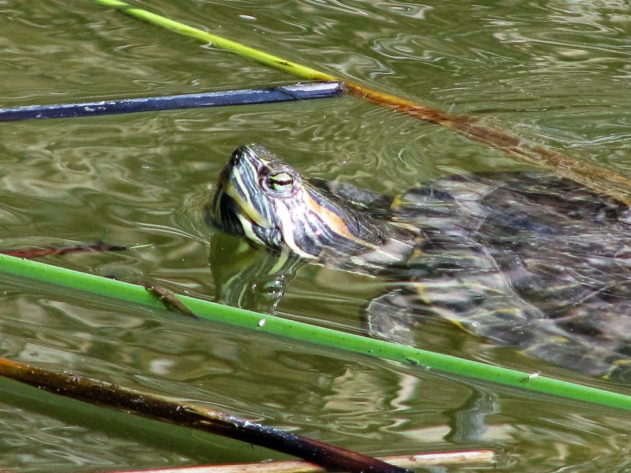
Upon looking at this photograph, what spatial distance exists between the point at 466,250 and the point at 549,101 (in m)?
1.73

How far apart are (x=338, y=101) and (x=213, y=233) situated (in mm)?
1289

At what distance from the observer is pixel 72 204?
3.06 m

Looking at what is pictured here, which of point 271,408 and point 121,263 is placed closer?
point 271,408

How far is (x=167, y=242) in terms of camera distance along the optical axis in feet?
9.59

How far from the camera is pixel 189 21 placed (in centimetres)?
478

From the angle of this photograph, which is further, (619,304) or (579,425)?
(619,304)

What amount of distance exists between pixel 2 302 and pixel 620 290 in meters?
1.83

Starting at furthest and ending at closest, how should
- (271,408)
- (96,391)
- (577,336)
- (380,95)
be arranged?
(380,95) → (577,336) → (271,408) → (96,391)

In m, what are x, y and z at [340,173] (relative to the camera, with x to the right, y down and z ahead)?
(0.11, -0.27, 3.61)

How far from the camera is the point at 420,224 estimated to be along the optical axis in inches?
122

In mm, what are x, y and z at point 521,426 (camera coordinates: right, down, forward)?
(507, 468, 2076)

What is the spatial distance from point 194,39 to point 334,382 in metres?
2.79

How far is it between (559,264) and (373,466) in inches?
51.1

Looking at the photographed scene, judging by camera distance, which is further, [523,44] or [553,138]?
[523,44]

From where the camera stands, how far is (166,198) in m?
3.21

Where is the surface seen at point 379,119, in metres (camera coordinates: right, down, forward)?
(0.30, -0.55, 3.98)

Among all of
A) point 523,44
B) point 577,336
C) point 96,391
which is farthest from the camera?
point 523,44

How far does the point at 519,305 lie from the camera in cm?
263

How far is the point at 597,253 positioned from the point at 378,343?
130 cm

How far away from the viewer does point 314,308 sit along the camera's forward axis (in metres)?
2.62

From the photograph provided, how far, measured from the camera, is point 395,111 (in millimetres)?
3969

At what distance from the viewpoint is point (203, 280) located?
2766 mm
